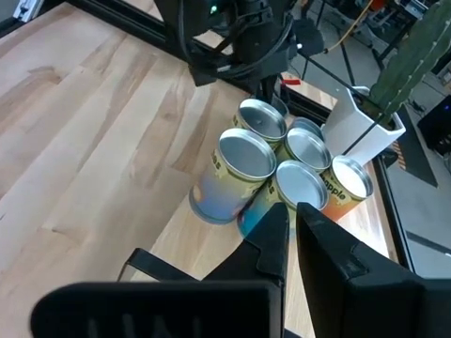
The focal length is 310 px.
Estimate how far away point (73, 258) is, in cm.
30.3
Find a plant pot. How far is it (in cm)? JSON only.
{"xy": [349, 123], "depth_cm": 56.3}
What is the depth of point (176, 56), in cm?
60.9
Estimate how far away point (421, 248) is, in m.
2.074
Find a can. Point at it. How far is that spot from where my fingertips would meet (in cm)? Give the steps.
Where the fingertips would meet: at (297, 220), depth ~ 10.9 cm
Can: at (242, 165), depth ~ 30.7 cm
Forward = object depth - fingertip depth = 30.7 - 10.9 = 19.8 cm
Right of the fingertips ~ -3.6 cm
Down from the fingertips ~ -2.1 cm
Distance = sqrt(forward**2 + right**2 + down**2) = sqrt(19.8**2 + (-3.6)**2 + (-2.1)**2) = 20.2 cm
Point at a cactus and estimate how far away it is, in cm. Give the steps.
Position in the image: (434, 31)
Opposite edges: (400, 46), (430, 70)
Size in the image = sqrt((430 - 400)**2 + (70 - 46)**2) = 38 px
Physical size ~ 6.1 cm
Depth = focal length * physical size / size in the image = 310 * 6.1 / 38 = 49.8 cm
